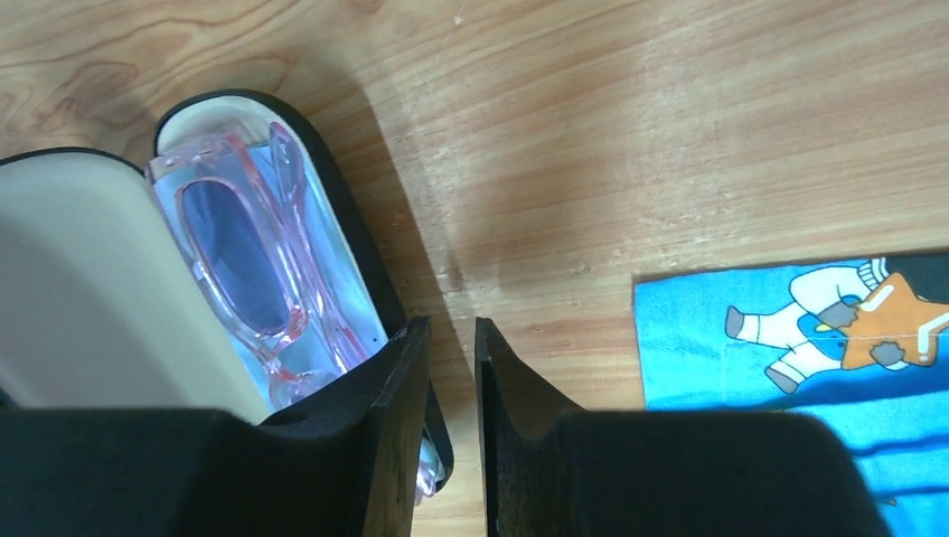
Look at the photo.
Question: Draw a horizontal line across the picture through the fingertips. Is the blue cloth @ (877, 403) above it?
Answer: no

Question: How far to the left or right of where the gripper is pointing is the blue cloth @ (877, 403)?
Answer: right: 12.7 cm

